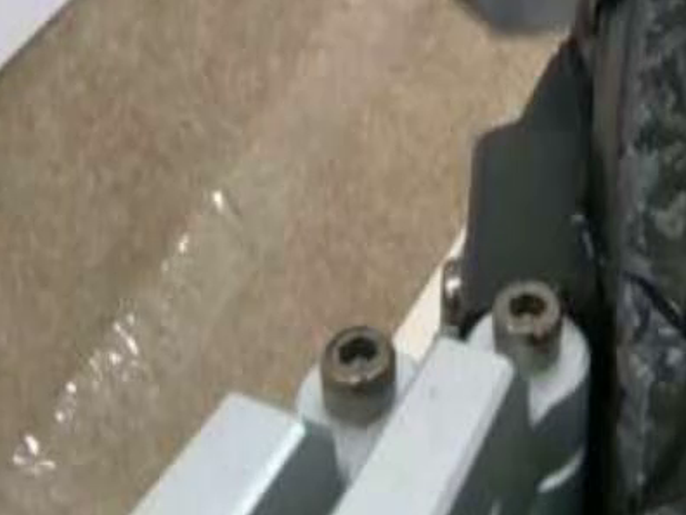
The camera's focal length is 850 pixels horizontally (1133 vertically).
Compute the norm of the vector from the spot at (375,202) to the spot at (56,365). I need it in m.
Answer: It comes to 0.24 meters.
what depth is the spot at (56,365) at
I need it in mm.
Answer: The depth is 594 millimeters.
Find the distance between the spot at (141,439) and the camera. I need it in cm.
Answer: 59 centimeters, roughly.
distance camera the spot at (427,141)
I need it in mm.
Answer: The spot at (427,141) sits about 730 millimeters away.
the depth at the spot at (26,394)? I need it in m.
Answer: Roughly 0.58 meters.
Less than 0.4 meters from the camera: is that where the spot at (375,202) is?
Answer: no
